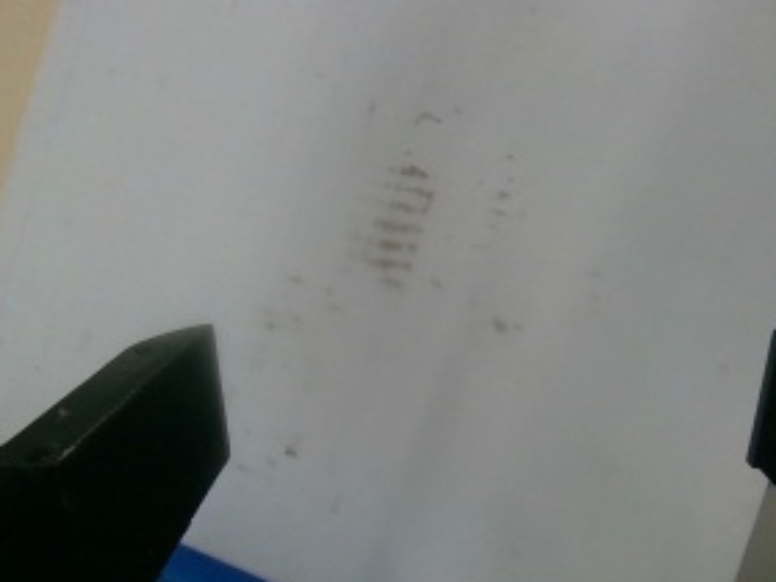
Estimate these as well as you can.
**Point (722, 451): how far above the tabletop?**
0 millimetres

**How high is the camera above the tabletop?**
346 millimetres

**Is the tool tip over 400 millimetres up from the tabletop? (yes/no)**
no

